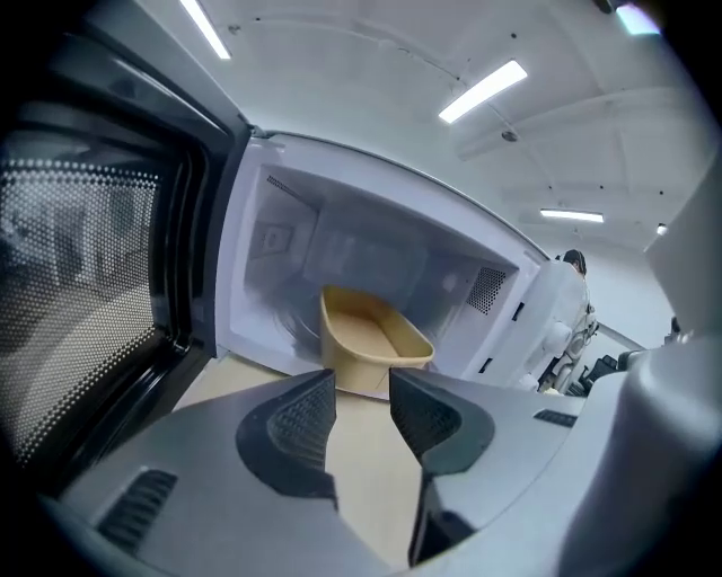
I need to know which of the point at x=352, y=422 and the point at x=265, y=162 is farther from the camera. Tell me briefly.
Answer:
It's the point at x=352, y=422.
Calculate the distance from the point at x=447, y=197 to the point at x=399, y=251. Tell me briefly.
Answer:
My estimate is 0.267 m.
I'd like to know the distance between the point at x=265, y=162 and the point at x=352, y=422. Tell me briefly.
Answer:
Estimated: 0.274 m.
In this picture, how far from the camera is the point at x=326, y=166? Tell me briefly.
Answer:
Maybe 0.123 m.
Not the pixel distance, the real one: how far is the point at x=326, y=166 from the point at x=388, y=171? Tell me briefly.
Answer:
~0.052 m
